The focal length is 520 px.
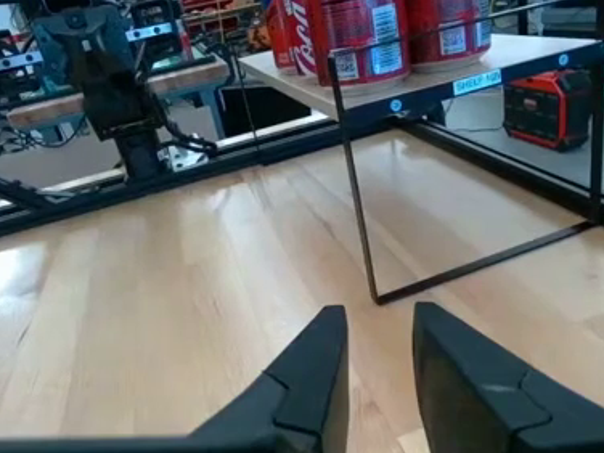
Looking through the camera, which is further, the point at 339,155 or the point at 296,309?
the point at 339,155

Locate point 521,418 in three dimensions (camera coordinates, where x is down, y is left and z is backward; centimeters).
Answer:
(2.3, -2.6, -6.0)

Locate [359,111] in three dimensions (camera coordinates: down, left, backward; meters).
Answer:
(-0.071, -0.036, -0.328)

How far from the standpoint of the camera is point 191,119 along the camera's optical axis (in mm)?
2111

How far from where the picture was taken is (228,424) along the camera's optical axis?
2.37 inches

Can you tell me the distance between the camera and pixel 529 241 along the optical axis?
41.4 cm

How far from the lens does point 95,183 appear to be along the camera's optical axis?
0.765m

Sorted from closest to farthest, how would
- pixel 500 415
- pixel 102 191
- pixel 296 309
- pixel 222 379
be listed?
1. pixel 500 415
2. pixel 222 379
3. pixel 296 309
4. pixel 102 191

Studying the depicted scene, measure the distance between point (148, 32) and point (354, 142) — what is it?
1.078 ft

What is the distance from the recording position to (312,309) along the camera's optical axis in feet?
1.301

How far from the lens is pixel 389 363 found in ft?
1.064

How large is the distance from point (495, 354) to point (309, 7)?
305 millimetres

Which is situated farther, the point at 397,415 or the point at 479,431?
the point at 397,415

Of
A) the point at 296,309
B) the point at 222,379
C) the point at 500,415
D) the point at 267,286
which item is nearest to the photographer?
the point at 500,415

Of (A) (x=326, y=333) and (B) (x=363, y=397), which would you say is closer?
(A) (x=326, y=333)

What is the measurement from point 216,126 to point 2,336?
5.743 feet

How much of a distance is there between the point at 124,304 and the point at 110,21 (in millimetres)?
265

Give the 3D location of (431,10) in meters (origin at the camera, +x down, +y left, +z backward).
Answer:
(-0.141, -0.085, -0.342)

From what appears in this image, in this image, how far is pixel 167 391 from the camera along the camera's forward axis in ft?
1.137

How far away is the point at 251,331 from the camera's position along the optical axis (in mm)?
387

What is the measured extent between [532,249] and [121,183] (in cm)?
54.7

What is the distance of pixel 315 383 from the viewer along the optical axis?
0.231 ft
